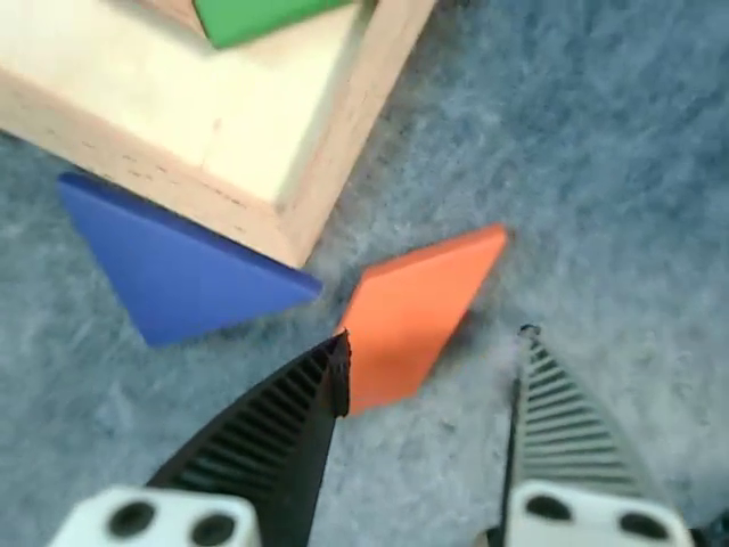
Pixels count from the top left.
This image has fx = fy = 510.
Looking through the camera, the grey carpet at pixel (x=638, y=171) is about 11.4 cm away.
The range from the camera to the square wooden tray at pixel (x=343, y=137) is 10.8 cm.
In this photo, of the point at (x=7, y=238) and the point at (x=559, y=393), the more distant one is the point at (x=7, y=238).
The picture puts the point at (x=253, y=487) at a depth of 8.4 cm.
